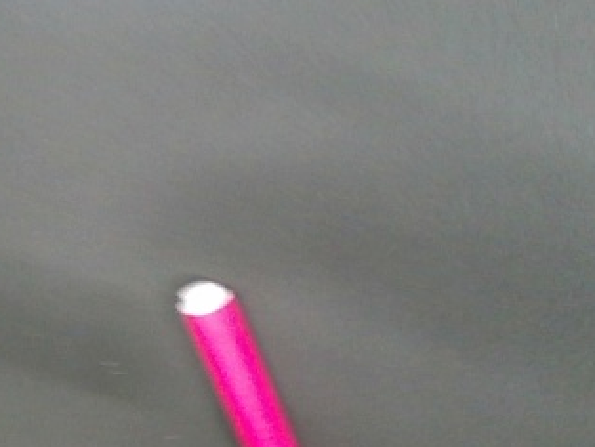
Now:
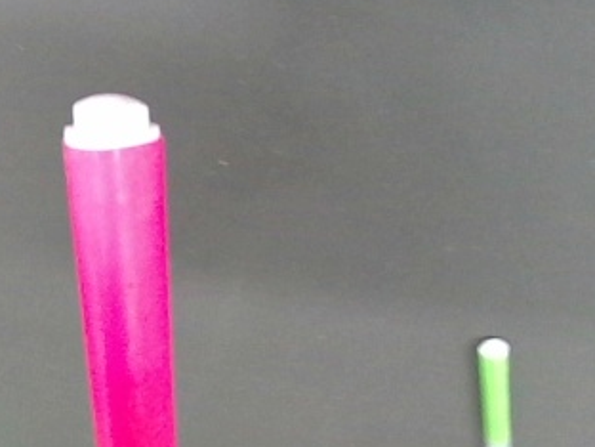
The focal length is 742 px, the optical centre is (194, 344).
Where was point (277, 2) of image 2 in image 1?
out of view
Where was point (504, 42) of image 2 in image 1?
out of view
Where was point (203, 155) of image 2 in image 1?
out of view
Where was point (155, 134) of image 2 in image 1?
moved
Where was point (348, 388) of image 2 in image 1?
out of view
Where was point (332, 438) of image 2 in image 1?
out of view
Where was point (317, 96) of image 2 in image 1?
out of view
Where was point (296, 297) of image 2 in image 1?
out of view
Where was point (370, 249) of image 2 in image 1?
out of view
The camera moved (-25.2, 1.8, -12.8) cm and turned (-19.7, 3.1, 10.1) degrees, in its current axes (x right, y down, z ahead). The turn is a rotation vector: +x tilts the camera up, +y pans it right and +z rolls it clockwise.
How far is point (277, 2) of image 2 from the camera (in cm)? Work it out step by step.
Same point in image 1: out of view, so can't triangulate
Depth ≈ 31.3 cm
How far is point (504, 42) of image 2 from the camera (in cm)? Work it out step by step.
Same point in image 1: out of view, so can't triangulate
Depth ≈ 32.6 cm
